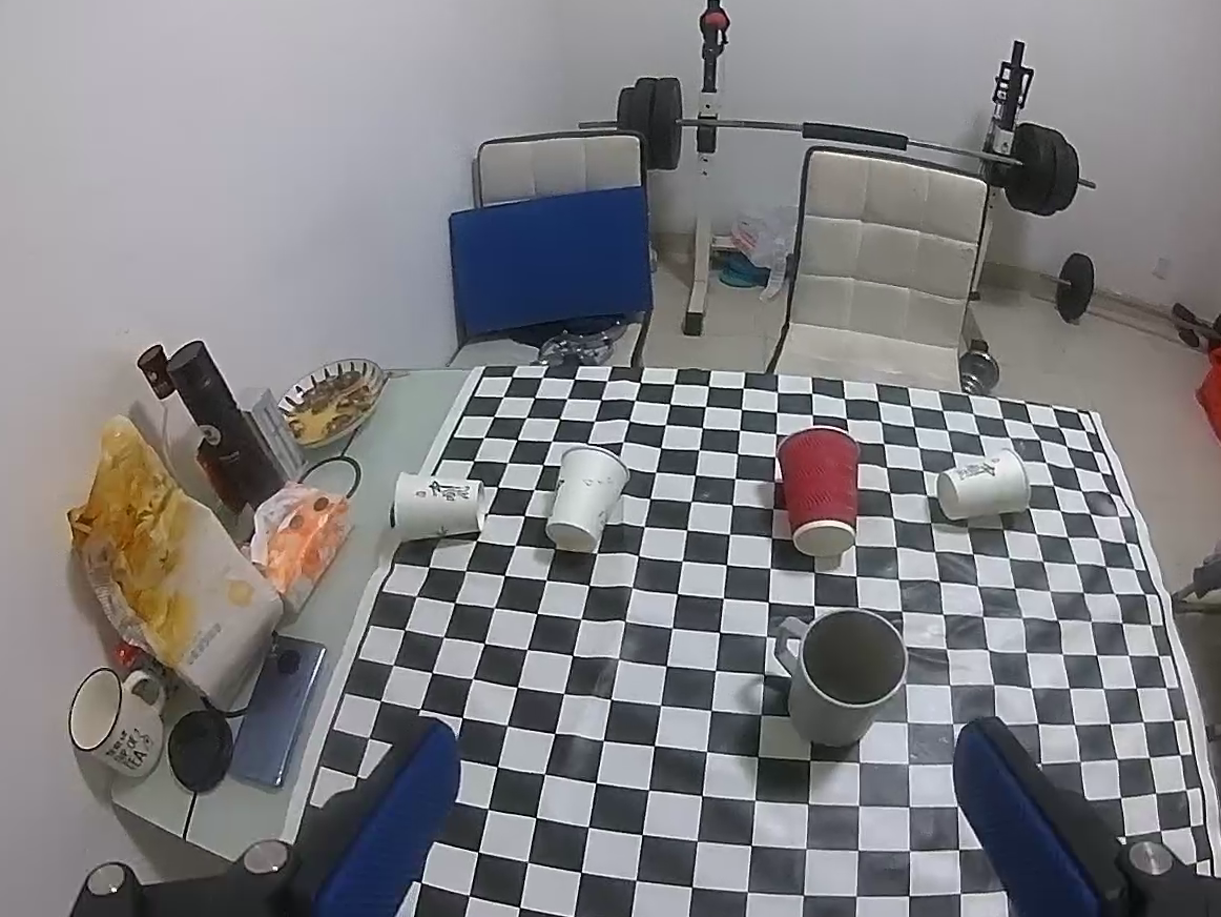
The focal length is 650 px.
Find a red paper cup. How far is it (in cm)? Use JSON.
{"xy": [816, 489], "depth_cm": 58.1}
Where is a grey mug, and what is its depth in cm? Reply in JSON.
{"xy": [845, 679], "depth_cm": 48.6}
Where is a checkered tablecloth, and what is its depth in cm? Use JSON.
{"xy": [655, 834], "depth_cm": 45.0}
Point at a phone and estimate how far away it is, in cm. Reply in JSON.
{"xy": [276, 714], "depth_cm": 48.9}
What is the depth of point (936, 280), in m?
1.20
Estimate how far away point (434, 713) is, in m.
0.50
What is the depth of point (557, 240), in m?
1.23
